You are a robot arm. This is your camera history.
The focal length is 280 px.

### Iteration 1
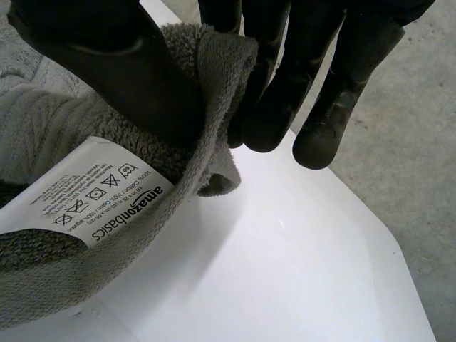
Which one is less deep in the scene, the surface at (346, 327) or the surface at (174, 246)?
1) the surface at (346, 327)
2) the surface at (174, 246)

2

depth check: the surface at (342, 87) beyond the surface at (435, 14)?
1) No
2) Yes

1

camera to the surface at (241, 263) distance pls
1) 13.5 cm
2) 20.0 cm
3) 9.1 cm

2

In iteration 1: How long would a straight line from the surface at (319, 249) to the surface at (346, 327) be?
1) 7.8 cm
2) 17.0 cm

1

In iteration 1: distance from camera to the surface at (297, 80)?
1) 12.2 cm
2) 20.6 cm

1


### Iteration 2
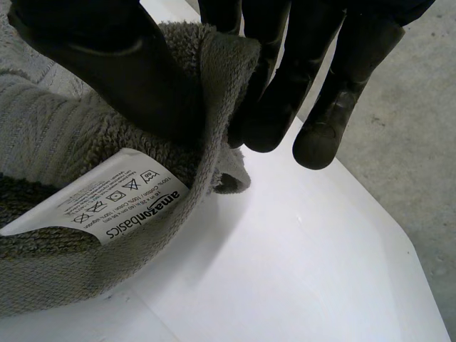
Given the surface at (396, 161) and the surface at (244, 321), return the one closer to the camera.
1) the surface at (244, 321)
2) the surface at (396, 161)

1

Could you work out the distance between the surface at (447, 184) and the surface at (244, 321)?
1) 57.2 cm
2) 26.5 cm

1

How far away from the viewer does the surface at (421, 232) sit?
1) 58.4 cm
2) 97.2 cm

1


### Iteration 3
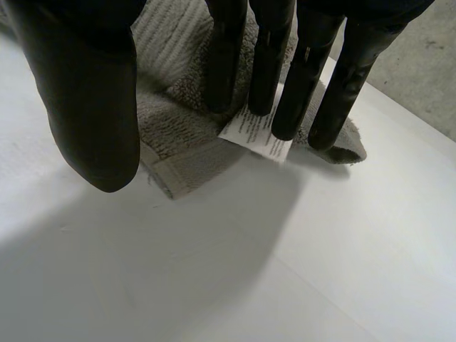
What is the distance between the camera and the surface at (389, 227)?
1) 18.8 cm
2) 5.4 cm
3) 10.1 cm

1

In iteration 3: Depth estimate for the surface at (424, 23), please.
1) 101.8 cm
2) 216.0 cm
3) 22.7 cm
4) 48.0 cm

4

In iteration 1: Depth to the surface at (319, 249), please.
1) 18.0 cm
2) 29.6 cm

2


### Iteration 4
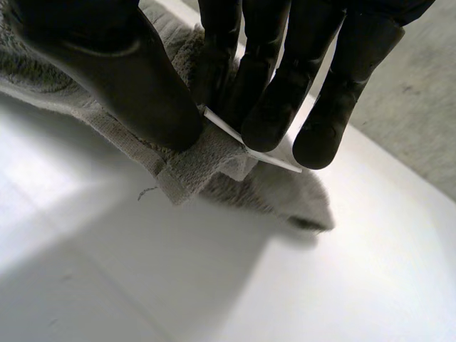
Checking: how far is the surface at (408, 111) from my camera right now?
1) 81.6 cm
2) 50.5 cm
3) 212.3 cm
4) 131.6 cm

2

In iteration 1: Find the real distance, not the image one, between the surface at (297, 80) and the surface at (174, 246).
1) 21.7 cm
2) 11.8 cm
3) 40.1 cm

2

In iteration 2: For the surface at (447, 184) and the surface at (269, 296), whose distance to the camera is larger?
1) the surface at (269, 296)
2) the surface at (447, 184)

2

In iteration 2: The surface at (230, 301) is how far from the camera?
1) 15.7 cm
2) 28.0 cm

1

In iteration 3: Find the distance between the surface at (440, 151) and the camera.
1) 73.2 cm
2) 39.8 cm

2

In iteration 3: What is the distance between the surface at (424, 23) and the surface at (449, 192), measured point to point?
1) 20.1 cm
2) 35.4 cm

2

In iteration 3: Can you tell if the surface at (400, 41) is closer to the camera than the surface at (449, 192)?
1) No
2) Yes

1

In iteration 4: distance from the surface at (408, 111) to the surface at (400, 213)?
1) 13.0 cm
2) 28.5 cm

2

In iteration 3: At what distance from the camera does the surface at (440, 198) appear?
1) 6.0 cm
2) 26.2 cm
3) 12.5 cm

2

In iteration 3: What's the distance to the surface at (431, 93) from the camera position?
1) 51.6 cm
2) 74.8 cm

1

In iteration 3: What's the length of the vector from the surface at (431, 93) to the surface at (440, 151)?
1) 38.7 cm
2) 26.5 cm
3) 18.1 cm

3

